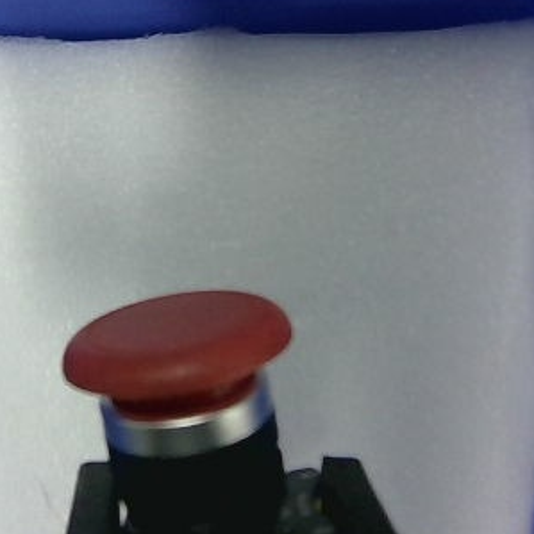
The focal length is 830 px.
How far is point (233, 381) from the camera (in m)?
0.142
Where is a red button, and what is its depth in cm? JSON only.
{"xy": [172, 356], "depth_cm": 14.0}
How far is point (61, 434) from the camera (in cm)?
23.3
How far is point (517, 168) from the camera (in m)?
0.219
